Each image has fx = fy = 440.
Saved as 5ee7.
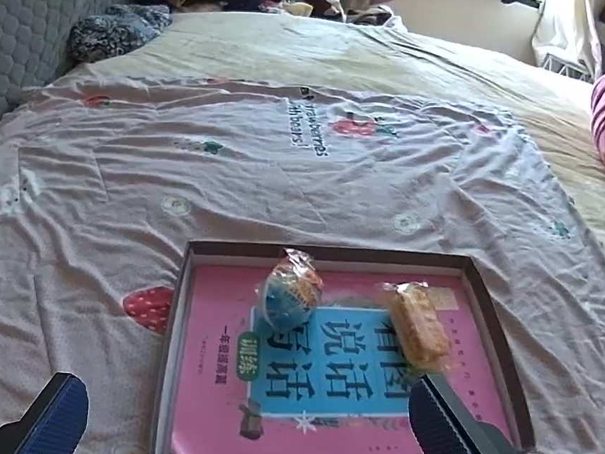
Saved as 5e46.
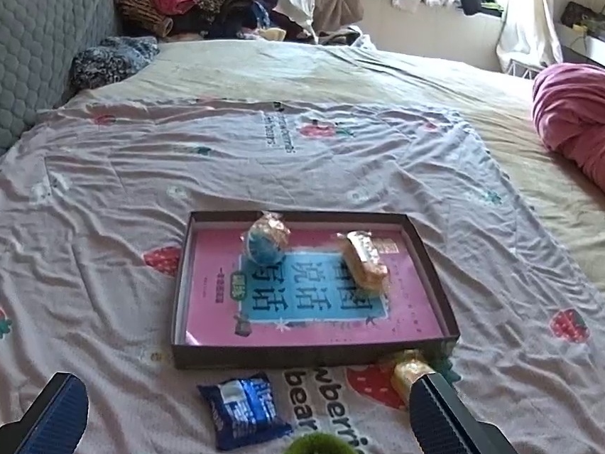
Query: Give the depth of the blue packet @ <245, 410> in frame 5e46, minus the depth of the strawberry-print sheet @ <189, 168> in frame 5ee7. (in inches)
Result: -8 in
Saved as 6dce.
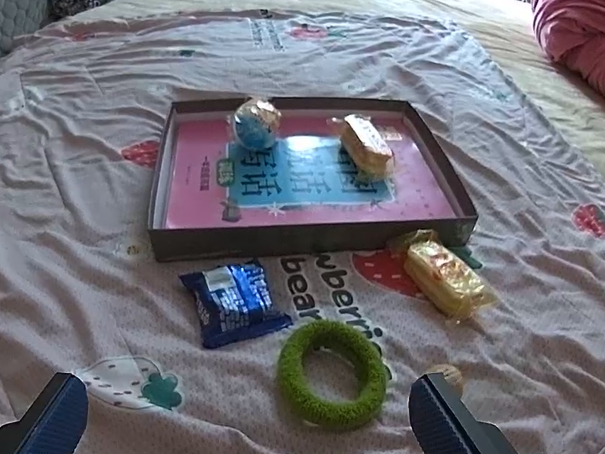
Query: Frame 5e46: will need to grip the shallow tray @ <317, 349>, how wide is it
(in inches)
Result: 13 in
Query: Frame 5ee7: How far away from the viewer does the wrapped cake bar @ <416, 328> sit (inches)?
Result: 14 in
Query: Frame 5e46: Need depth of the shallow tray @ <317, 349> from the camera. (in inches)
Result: 17 in
